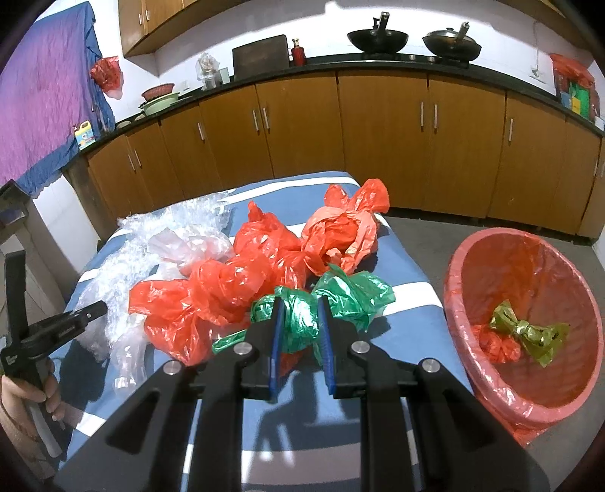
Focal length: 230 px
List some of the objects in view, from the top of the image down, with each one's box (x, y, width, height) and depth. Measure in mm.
1. dark cutting board: [233, 35, 56, 46]; 1144 mm
2. red bottle: [291, 38, 15, 28]; 1069 mm
3. clear plastic bag: [195, 51, 25, 30]; 1116 mm
4. red plastic basket: [141, 83, 34, 19]; 1263 mm
5. red plastic bag: [301, 179, 88, 97]; 199 mm
6. clear plastic bag: [75, 193, 158, 202]; 300 mm
7. red plastic bag: [234, 201, 89, 89]; 208 mm
8. clear plastic bag: [148, 224, 86, 53]; 181 mm
9. red plastic bag: [189, 250, 85, 76]; 143 mm
10. red plastic bag: [129, 280, 83, 86]; 154 mm

